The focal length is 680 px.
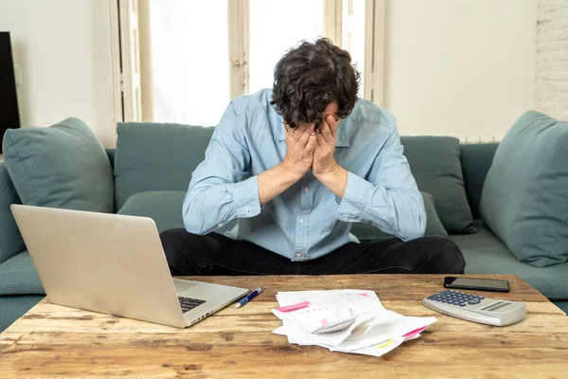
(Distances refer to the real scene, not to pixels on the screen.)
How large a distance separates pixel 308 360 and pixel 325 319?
0.14 m

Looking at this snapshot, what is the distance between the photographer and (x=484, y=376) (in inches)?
41.4

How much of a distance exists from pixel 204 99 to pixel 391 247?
211 centimetres

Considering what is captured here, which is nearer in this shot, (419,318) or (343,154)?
(419,318)

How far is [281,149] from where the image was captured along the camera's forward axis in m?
2.04

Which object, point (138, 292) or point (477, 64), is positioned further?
point (477, 64)

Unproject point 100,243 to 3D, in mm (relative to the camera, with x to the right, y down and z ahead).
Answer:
(-339, 101, 1261)

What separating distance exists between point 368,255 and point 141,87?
7.49ft

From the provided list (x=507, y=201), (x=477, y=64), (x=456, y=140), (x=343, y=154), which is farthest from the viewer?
(x=477, y=64)

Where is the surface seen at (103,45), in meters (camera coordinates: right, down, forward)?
(-0.94, -0.75, 3.56)

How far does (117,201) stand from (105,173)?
0.41 feet

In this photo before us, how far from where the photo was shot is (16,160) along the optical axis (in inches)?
99.0

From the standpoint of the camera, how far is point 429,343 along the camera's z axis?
1.19 metres

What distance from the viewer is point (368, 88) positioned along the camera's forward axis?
3678mm

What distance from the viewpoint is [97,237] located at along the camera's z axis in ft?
4.12

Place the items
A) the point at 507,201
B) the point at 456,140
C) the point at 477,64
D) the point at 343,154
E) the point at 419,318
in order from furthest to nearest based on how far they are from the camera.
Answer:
the point at 477,64
the point at 456,140
the point at 507,201
the point at 343,154
the point at 419,318

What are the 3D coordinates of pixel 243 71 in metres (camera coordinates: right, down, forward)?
(-0.22, -0.64, 3.72)

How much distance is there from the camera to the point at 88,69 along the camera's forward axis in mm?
3570

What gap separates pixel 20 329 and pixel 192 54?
2.69 m

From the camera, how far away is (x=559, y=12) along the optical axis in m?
3.45

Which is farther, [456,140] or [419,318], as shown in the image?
[456,140]

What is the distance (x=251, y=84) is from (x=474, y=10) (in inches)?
49.7

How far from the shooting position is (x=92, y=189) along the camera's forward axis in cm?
268
